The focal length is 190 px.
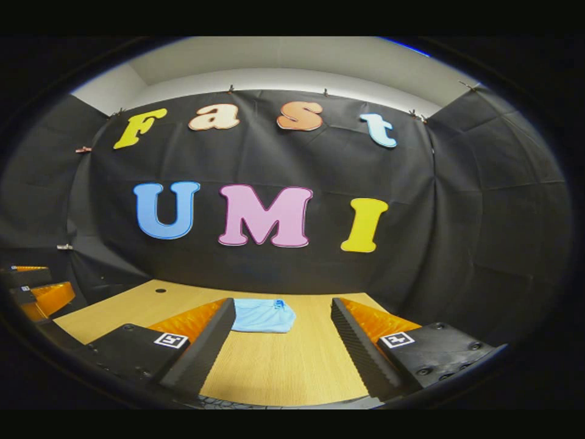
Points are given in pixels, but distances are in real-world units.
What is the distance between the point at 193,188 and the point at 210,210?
12.9 centimetres

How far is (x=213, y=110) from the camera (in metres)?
0.627

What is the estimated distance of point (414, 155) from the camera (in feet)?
2.415

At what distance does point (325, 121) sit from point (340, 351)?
965 mm

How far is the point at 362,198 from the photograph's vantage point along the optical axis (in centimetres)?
74.5

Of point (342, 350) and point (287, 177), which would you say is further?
point (287, 177)

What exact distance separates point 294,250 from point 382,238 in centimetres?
42.4

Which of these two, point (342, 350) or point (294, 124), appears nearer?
point (342, 350)

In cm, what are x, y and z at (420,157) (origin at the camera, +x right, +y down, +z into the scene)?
(69.8, -40.1, 73.9)

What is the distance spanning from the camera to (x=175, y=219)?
676 millimetres

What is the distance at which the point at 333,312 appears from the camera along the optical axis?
131 mm

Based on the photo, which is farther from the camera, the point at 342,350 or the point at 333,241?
the point at 333,241

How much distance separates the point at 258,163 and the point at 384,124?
2.220ft

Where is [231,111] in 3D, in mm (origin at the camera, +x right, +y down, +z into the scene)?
(-260, -562, 642)

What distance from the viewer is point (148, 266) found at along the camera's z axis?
684 millimetres

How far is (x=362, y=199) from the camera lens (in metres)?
0.745

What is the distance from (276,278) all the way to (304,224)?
0.977 feet

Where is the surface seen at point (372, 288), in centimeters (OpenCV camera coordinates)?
(42.5, 39.9, 83.3)

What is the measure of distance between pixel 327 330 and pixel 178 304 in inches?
24.04

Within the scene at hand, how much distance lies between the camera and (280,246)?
74.3cm

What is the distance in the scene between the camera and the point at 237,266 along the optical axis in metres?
0.745
